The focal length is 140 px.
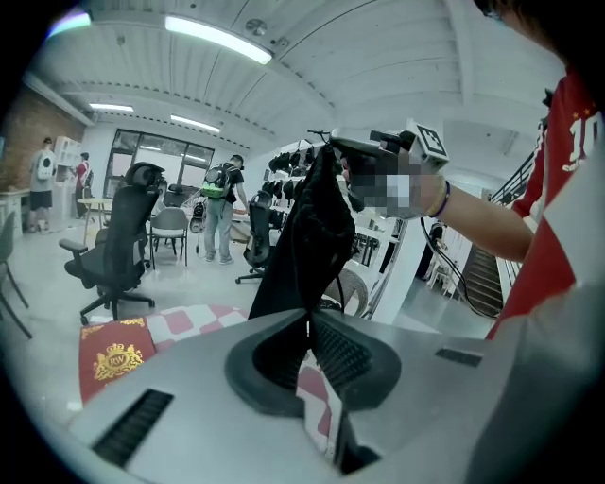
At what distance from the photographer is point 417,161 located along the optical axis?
156mm

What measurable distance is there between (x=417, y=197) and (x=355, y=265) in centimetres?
149.4

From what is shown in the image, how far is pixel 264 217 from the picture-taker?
1373 millimetres

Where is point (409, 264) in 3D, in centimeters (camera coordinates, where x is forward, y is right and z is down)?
(121.0, 101.7, 23.7)

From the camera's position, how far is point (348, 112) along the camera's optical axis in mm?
1741

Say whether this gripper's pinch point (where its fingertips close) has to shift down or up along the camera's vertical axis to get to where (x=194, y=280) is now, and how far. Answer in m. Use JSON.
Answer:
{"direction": "down", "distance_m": 0.425}

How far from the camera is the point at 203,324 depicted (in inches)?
12.35

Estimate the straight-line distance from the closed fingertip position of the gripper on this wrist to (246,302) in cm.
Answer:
154.1

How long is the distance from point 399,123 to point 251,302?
308.4cm

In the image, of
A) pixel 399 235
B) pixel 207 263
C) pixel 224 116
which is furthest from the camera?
pixel 224 116

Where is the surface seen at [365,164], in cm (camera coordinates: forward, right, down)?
(19.7, 9.2, -11.9)

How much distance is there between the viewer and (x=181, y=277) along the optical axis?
135.5cm

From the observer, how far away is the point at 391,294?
4.260 ft

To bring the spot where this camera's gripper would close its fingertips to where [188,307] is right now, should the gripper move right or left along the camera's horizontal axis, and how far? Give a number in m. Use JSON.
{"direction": "left", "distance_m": 0.372}

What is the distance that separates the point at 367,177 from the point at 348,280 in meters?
1.01

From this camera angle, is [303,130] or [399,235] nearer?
[399,235]

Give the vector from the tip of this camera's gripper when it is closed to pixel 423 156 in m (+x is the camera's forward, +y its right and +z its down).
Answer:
(0.042, 0.158, -0.173)

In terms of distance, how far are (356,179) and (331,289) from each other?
3.485 feet

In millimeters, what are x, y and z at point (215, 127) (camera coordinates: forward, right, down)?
(2446, -2098, -2614)

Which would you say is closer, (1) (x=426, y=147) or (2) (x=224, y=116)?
(1) (x=426, y=147)

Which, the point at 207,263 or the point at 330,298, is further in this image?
the point at 207,263

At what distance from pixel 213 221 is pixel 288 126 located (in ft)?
8.62

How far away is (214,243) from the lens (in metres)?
2.08

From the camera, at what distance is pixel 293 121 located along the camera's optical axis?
248.5 cm

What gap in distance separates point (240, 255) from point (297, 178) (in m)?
1.77

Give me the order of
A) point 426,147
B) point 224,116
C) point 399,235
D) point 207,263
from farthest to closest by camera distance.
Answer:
point 224,116 > point 207,263 > point 399,235 > point 426,147

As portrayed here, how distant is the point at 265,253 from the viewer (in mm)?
1464
